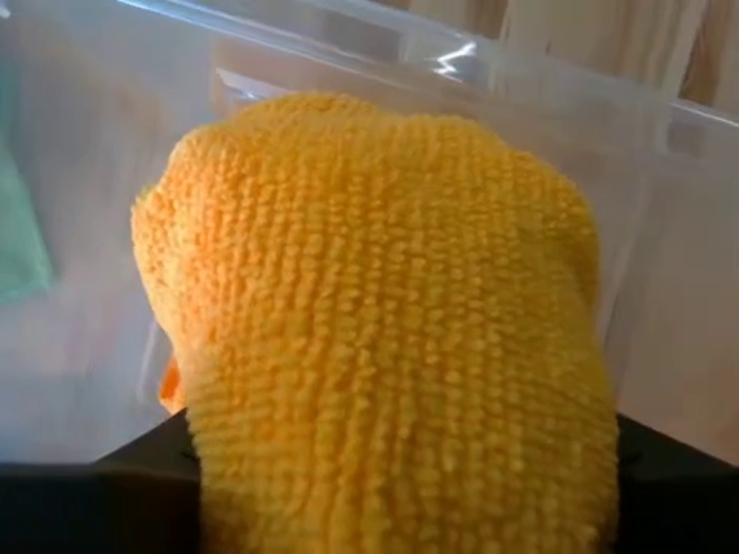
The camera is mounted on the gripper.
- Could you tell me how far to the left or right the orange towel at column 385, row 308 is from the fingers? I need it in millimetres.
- Left by 5 millimetres
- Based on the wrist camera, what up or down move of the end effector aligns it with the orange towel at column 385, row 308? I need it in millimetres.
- Up by 33 millimetres
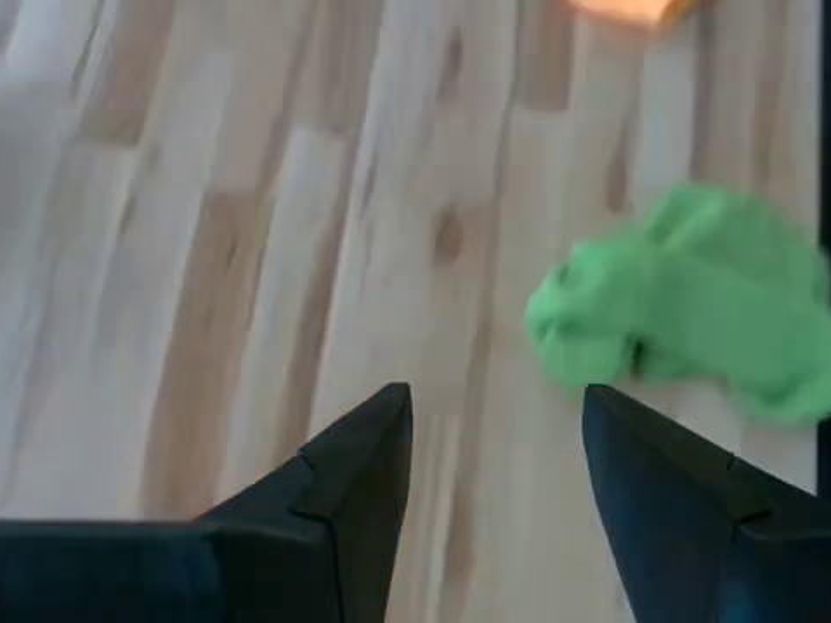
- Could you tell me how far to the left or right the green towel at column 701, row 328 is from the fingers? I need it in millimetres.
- Right by 130 millimetres
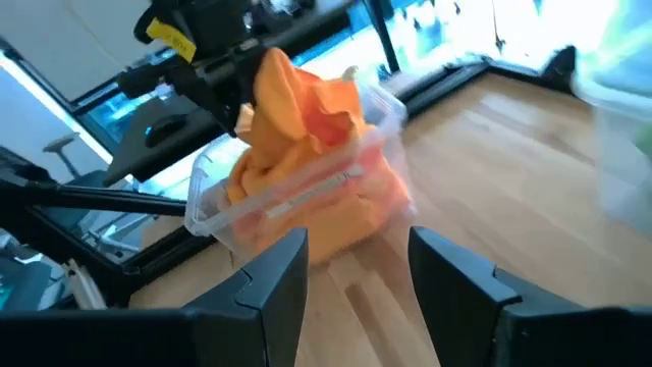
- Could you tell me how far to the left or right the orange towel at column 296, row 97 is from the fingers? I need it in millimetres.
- Left by 49 millimetres
